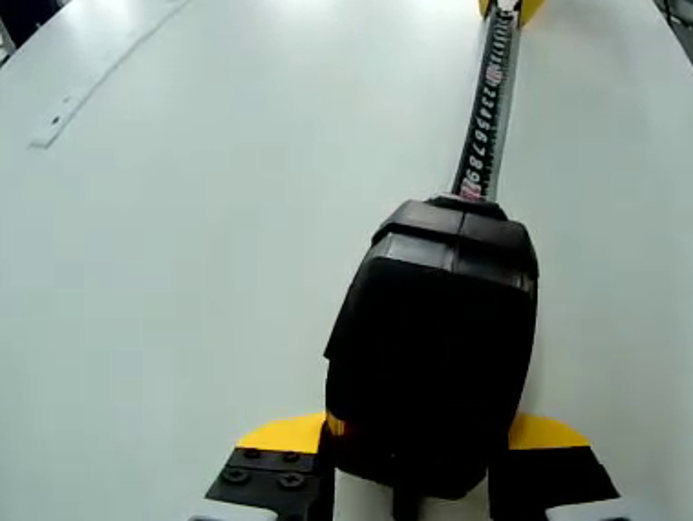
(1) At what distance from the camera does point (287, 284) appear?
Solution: The depth is 18.1 cm.
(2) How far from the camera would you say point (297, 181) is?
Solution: Somewhere near 20.9 cm.
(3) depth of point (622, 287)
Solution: Approximately 14.9 cm.
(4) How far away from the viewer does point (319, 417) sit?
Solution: Roughly 10.7 cm.
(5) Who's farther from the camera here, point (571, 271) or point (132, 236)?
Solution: Point (132, 236).
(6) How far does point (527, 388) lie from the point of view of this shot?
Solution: Estimated at 13.9 cm.
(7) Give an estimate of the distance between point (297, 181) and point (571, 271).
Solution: It's about 14.9 cm.
